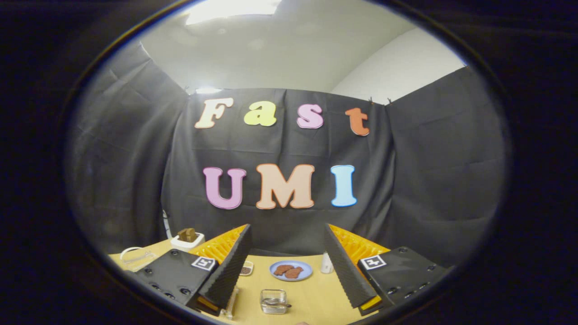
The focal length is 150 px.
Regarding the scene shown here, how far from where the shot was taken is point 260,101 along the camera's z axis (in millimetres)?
1010

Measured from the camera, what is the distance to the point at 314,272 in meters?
0.549

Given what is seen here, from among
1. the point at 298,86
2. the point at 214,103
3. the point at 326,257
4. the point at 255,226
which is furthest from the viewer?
the point at 298,86

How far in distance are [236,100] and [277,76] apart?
1424mm

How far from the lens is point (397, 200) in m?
0.818

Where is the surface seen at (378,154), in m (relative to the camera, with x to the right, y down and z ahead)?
(0.630, -0.111, 0.930)

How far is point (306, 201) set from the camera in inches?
34.84

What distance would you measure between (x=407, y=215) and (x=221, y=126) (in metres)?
1.470

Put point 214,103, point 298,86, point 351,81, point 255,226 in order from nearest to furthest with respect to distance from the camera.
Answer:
point 255,226, point 214,103, point 351,81, point 298,86

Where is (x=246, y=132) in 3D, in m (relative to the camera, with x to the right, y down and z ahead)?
(-0.305, -0.282, 0.951)

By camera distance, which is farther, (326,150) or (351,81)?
(351,81)

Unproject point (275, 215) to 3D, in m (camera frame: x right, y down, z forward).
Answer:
(-0.094, 0.334, 0.864)

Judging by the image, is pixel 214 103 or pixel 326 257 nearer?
pixel 326 257

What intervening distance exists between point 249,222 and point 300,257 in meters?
0.402

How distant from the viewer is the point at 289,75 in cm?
191.9

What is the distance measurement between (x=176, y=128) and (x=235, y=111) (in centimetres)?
56.2

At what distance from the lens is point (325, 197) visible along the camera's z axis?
894mm

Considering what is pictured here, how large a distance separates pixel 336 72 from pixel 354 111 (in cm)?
144.5

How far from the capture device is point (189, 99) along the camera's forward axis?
98.4cm

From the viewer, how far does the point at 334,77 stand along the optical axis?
1939mm

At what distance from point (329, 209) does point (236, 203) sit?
588 mm

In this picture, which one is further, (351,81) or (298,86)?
(298,86)

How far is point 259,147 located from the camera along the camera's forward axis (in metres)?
0.935
